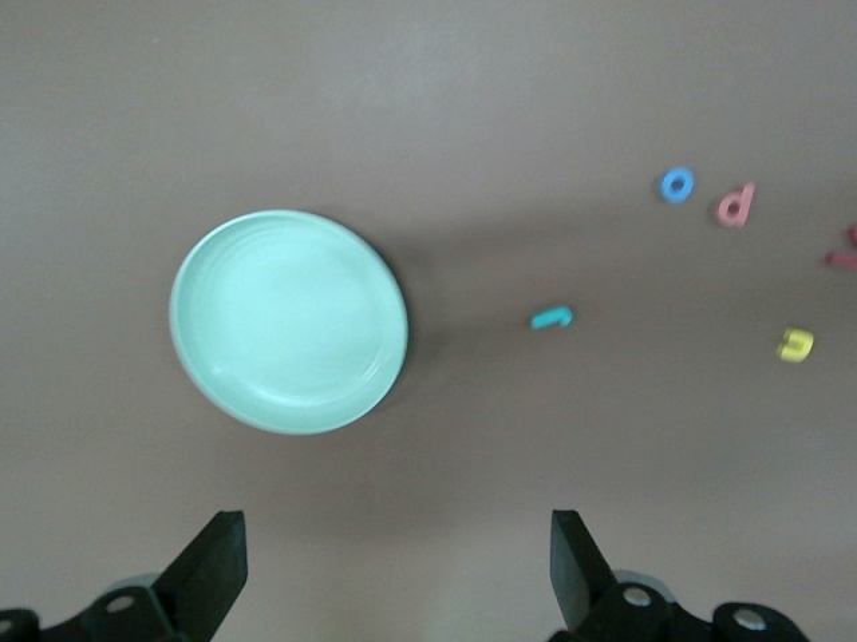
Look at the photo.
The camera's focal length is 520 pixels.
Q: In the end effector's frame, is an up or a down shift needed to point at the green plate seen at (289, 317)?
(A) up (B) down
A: (A) up
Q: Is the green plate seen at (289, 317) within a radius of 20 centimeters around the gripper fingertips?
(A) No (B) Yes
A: (A) No
